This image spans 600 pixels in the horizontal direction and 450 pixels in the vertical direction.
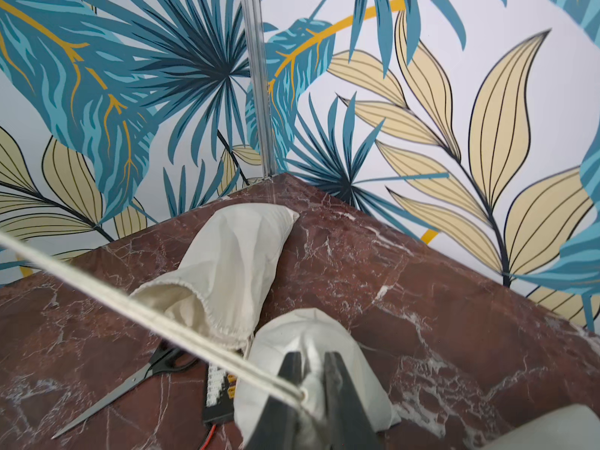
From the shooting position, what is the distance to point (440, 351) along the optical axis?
0.340 meters

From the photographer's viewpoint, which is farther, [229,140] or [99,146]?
[229,140]

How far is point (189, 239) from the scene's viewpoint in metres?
0.553

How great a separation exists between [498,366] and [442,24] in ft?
1.494

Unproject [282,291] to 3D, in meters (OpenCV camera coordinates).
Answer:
(-0.028, 0.105, 0.431)

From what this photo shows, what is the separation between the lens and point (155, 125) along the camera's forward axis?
0.583 metres

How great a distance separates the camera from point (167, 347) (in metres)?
0.360

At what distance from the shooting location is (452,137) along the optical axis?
1.335ft

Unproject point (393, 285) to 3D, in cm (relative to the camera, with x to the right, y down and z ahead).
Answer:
(16.3, 9.7, 43.1)

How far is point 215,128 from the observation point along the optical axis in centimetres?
67.8

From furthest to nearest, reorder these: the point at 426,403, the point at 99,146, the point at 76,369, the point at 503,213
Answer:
the point at 99,146, the point at 503,213, the point at 76,369, the point at 426,403

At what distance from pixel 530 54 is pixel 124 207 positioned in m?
0.781

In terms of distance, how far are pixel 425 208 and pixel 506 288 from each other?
0.601ft

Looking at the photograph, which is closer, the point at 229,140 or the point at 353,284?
the point at 353,284

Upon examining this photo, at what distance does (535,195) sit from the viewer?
355 millimetres

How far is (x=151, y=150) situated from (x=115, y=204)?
0.456 feet

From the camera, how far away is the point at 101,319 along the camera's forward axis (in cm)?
40.8

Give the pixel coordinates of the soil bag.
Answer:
(301, 331)
